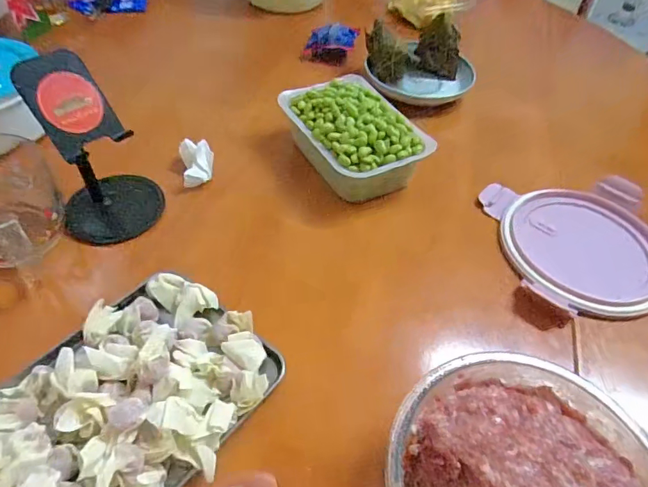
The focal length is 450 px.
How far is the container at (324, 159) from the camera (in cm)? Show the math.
Edges: (288, 89), (402, 188)
Actual span ≈ 16.9 cm
Span in the image = √((402 - 288)² + (188 - 89)²) = 151 px
Distance = focal length · actual span / span in the image = 450 · 16.9 / 151 = 50.4 cm
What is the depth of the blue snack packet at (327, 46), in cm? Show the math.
Edges: (310, 34), (353, 48)
Actual span ≈ 6.9 cm
Span in the image = √((353 - 310)² + (48 - 34)²) = 45 px
Distance = focal length · actual span / span in the image = 450 · 6.9 / 45 = 69.0 cm
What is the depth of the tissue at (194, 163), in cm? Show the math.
Edges: (188, 138), (188, 188)
Actual span ≈ 5.4 cm
Span in the image = 188 - 138 = 50 px
Distance = focal length · actual span / span in the image = 450 · 5.4 / 50 = 48.6 cm
